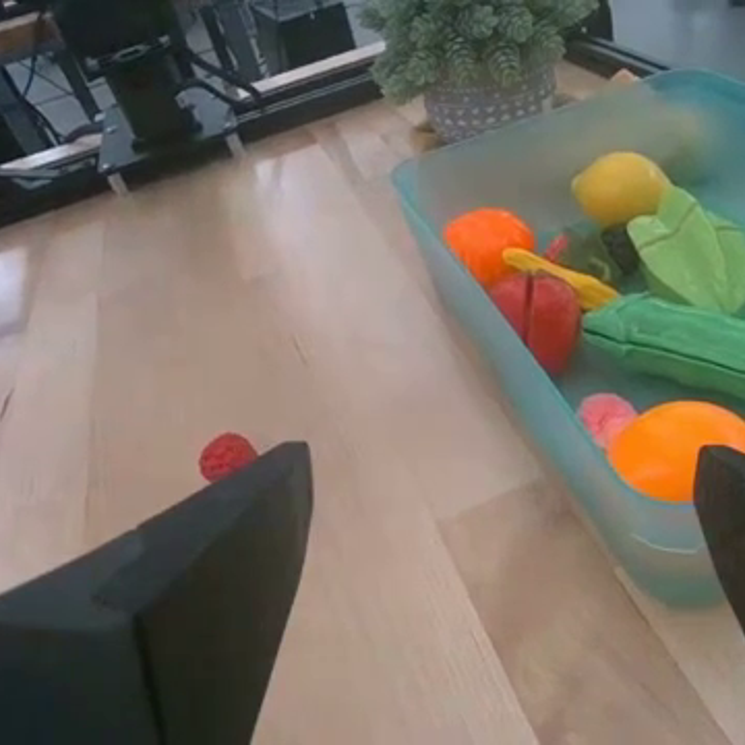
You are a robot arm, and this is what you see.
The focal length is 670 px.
### If you numbered the lemon and the red berry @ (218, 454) from right to left, which would get number 1: the red berry or the lemon?
The lemon.

### If some code reports x(the red berry) > x(the green pod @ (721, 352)) for this photo, which way across the image, right or left, does its x-axis run?
Left.

### If the camera pans steadily, which direction, left or right, keeps the lemon in view the longest?
Right.

